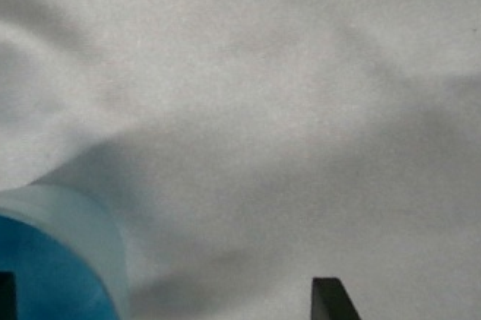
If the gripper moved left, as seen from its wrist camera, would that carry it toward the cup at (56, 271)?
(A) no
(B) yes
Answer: (B) yes
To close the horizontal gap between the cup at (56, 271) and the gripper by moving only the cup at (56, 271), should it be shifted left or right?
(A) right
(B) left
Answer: (A) right
